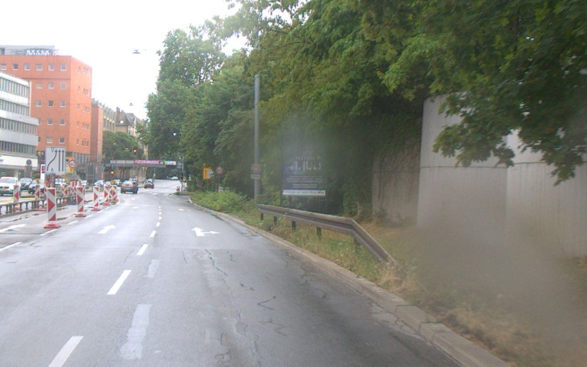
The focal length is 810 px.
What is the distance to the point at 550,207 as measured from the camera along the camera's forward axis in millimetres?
12885

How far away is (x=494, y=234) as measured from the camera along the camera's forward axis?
16.3 m

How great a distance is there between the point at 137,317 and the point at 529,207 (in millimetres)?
7137

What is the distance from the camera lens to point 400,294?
34.7 feet

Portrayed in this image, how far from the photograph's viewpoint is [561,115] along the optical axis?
382 inches

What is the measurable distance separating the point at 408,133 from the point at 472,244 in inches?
283

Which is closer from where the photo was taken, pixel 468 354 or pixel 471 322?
pixel 468 354

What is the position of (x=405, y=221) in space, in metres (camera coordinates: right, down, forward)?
(2.91, 0.95, 21.41)

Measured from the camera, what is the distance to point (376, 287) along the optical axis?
11256mm

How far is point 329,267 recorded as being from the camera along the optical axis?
14.6 metres

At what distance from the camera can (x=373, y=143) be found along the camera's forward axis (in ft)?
76.0

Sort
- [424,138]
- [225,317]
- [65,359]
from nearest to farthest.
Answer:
[65,359] < [225,317] < [424,138]

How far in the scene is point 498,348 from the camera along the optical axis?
24.6 feet

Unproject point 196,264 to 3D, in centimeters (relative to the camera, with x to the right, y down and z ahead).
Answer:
(-180, 143, 1496)

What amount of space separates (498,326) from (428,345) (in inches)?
27.0

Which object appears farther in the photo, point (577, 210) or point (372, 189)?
point (372, 189)

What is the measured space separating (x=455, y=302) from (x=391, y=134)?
12.5 m

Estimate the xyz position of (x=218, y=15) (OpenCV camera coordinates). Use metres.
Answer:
(-2.10, -4.50, 22.64)

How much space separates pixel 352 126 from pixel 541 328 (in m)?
14.9

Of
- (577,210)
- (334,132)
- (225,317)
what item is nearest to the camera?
(225,317)

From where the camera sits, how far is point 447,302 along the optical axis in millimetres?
9502

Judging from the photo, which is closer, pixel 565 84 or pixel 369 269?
pixel 565 84

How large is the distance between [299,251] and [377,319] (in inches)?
361
